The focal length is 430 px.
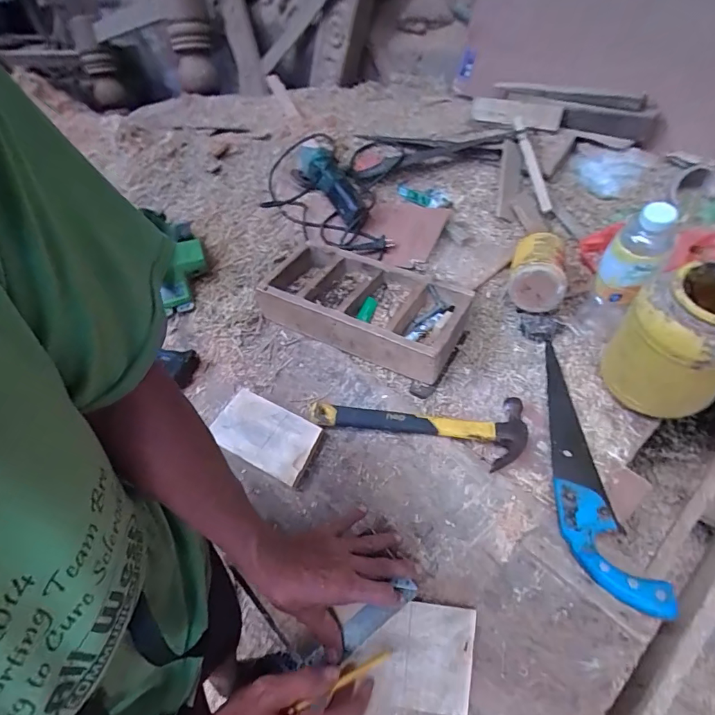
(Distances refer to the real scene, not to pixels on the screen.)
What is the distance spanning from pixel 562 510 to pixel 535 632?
0.151 metres

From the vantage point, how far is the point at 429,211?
0.939 metres

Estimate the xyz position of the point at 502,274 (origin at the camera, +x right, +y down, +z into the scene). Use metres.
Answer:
(0.290, -0.166, 0.870)

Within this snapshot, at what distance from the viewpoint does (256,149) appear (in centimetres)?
111.7

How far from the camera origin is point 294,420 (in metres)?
0.696

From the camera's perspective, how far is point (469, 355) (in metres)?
0.777

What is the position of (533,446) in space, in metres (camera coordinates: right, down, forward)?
(0.273, 0.138, 0.673)

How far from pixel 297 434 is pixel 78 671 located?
40.0 cm

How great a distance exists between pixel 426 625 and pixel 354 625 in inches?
3.36

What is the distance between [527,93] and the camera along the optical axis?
0.917 metres

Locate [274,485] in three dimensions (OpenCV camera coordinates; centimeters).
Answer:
(-12.6, 19.3, 65.7)

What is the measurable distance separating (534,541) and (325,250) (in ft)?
2.055

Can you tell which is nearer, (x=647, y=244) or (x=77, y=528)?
(x=77, y=528)

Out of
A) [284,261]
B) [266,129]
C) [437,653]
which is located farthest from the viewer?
[266,129]

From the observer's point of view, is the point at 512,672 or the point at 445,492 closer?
the point at 512,672

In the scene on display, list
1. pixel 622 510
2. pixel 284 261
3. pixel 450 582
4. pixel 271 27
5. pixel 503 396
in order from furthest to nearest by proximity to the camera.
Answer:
pixel 271 27 → pixel 284 261 → pixel 503 396 → pixel 622 510 → pixel 450 582

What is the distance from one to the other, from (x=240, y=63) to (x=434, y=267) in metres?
0.967

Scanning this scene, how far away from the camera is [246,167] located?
1103 mm

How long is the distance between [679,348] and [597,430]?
177mm

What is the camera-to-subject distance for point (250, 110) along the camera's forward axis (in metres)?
1.247

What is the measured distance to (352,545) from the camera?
1.725 ft

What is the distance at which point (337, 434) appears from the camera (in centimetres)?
69.6

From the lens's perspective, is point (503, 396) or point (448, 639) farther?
point (503, 396)
